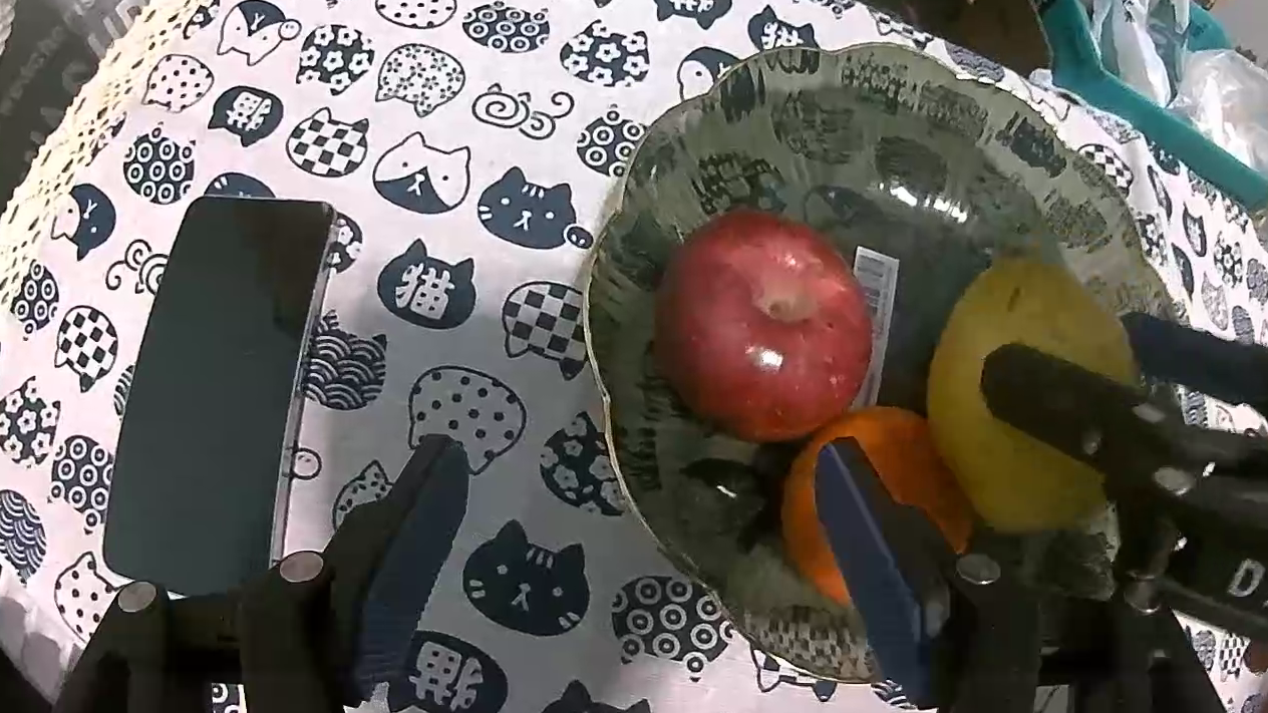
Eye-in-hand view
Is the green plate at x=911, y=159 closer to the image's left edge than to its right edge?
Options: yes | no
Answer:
no
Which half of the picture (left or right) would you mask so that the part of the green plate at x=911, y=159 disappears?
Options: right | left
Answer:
right
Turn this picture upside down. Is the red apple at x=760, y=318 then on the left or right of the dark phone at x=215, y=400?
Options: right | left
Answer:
left
